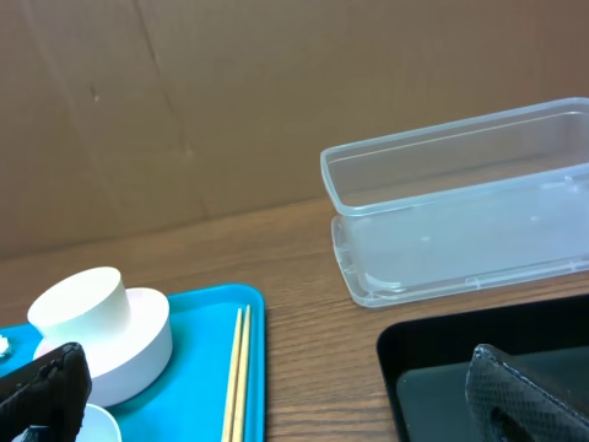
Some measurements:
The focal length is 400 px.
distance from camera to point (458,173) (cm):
51.4
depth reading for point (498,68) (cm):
56.5
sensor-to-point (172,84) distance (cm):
55.1
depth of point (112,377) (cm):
30.1
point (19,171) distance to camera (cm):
59.8
